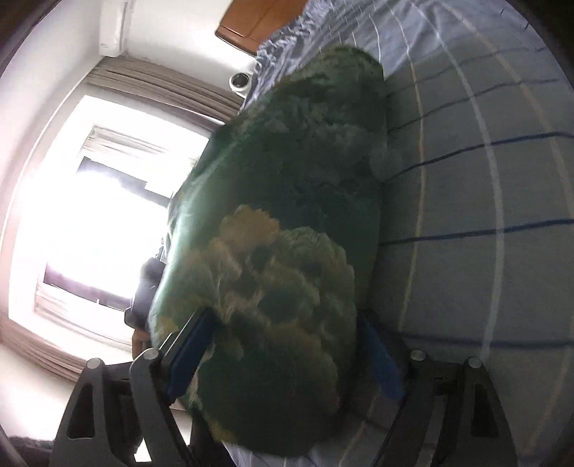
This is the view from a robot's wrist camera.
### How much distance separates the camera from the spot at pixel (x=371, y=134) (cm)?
That's 13.1 cm.

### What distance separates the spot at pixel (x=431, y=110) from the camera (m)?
Close to 0.097 m.

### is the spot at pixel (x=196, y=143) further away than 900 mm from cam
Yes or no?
yes

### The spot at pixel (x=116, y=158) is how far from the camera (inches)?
Somewhere near 78.0 in.

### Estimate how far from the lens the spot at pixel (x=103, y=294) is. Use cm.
Around 205.8 cm.

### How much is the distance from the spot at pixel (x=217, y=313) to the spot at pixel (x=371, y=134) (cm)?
Close to 14.9 cm.

